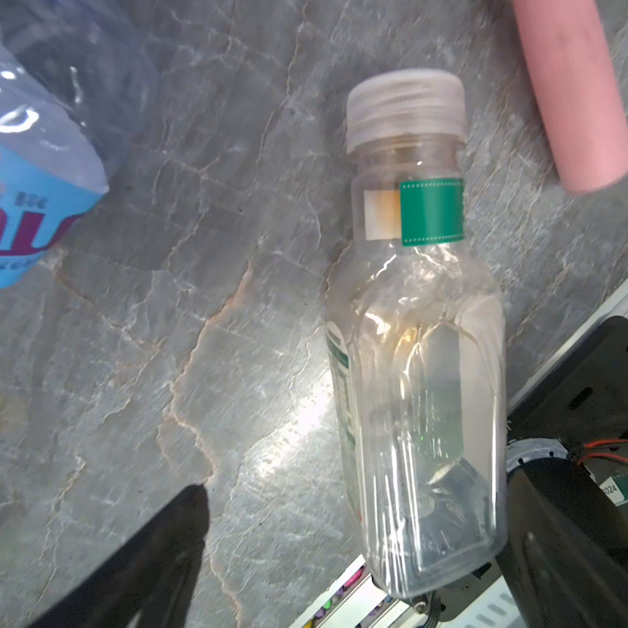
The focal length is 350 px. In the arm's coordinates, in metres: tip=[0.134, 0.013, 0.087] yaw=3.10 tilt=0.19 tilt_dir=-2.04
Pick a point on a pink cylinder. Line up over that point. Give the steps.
Pink cylinder: at (568, 92)
Spot straight below the gripper: (341, 364)
Error right in the picture ~ 0.078 m
Error up in the picture ~ 0.105 m
Picture right, in the arm's axes = (cos(yaw), sin(yaw)) = (cos(3.10), sin(3.10)) = (-0.999, 0.042)
Picture up, in the arm's axes = (-sin(yaw), cos(yaw)) = (-0.042, -0.999)
Move = error right * picture right + error up * picture up = 0.078 * (-0.999, 0.042) + 0.105 * (-0.042, -0.999) = (-0.082, -0.102) m
New position = tip + move = (0.134, 0.013) + (-0.082, -0.102) = (0.052, -0.089) m
Distance to move = sqrt((-0.082)**2 + (-0.102)**2) = 0.131 m
Already lined up (within 0.02 m)? 0.131 >= 0.02, so no
